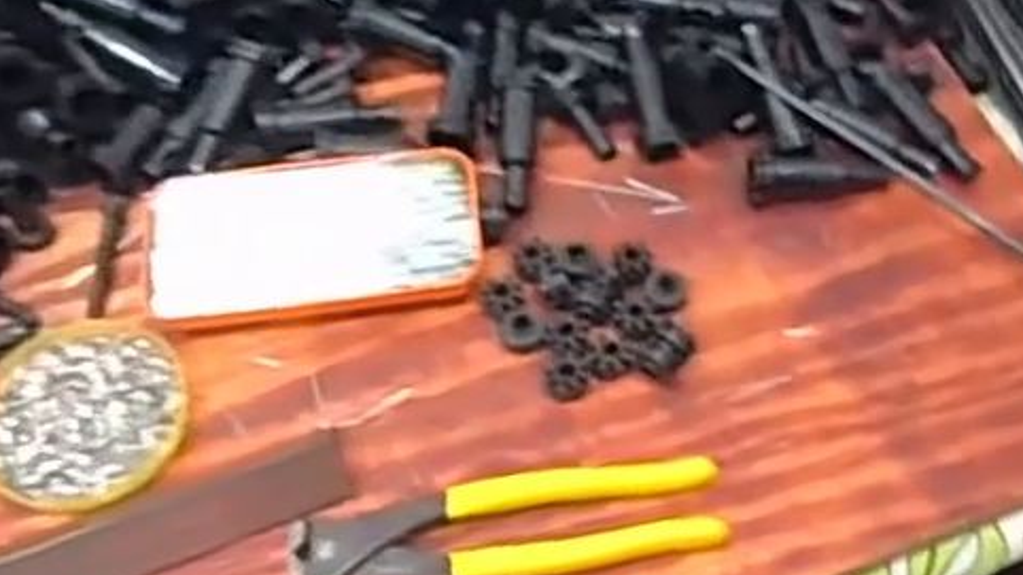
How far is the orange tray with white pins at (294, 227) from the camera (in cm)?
56.5
